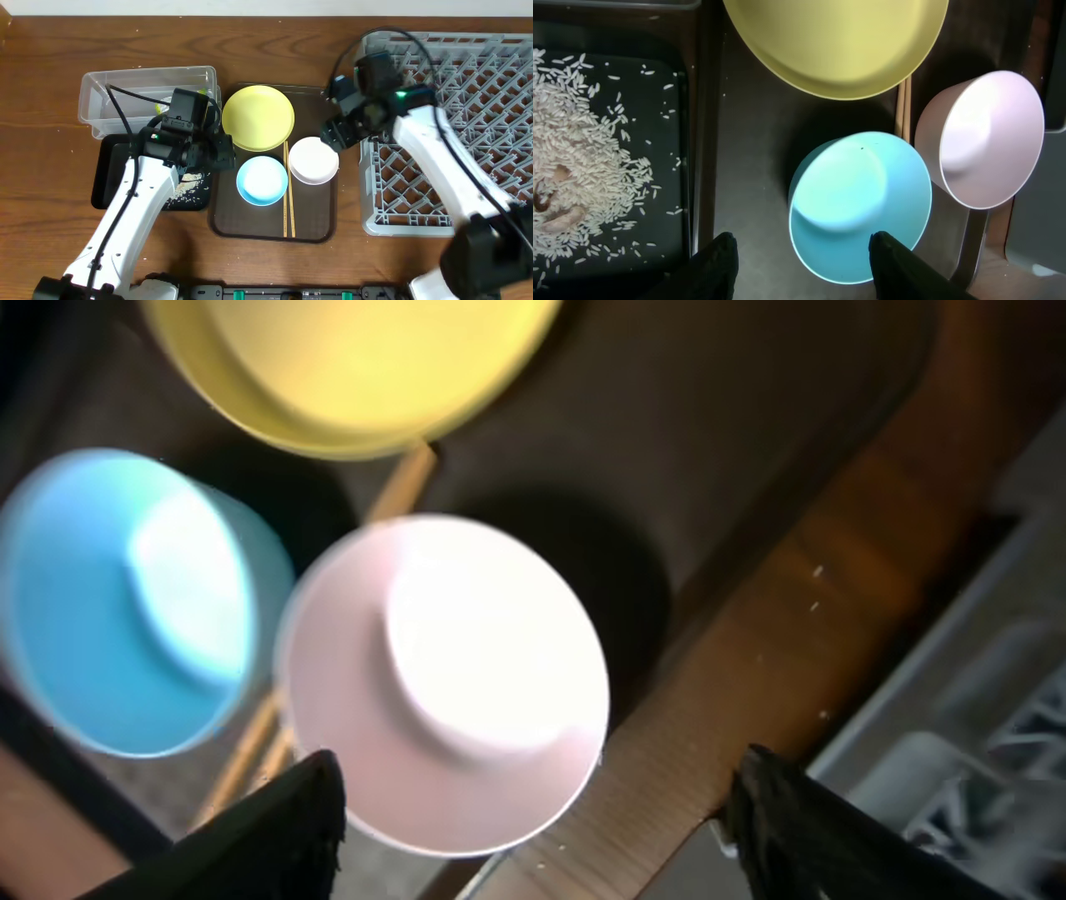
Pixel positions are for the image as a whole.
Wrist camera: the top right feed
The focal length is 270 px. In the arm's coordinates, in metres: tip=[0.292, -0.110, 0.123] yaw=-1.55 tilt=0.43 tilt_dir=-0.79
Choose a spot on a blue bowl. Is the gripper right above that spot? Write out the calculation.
Blue bowl: pixel (858, 200)
Going straight down, the gripper lands at: (748, 167)
Error right in the picture ≈ 0.099 m
Error up in the picture ≈ -0.037 m
Picture right, in the arm's axes = (cos(yaw), sin(yaw)) = (cos(-1.55), sin(-1.55)) = (0.021, -1.000)
Picture up, in the arm's axes = (-sin(yaw), cos(yaw)) = (1.000, 0.021)
Move = error right × picture right + error up × picture up = 0.099 × (0.021, -1.000) + (-0.037) × (1.000, 0.021) = (-0.035, -0.100) m
Target = tip + move = (0.292, -0.110) + (-0.035, -0.100) = (0.257, -0.210) m
Distance to move = √((-0.035)² + (-0.100)²) = 0.106 m
Lined up (within 0.02 m)? 0.106 ≥ 0.02, so no
